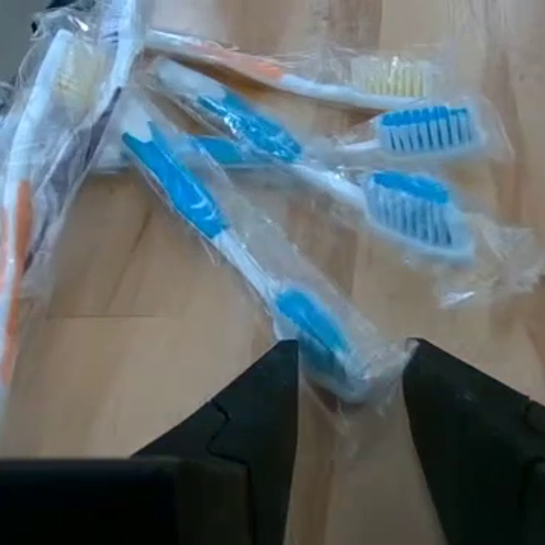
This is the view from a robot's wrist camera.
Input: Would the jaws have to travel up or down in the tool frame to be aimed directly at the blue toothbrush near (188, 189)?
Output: up
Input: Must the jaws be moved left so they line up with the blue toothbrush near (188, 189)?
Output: yep
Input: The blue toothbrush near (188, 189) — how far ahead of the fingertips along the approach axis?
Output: 0.050 metres
